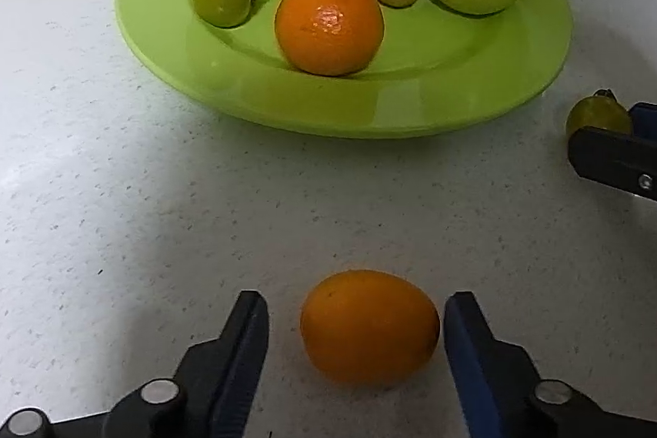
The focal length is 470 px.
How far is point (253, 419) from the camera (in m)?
0.12
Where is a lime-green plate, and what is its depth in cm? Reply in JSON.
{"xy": [444, 71], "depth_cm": 18.6}
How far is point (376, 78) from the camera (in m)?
0.18
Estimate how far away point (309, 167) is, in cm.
16.6
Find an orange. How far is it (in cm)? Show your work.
Pixel: (367, 325)
Edge pixels: (369, 270), (369, 385)
Span in the image = 385 − 270 = 115 px
True span ≈ 2.9 cm
Distance = focal length × true span ÷ span in the image = 470 × 2.9 ÷ 115 = 11.9 cm
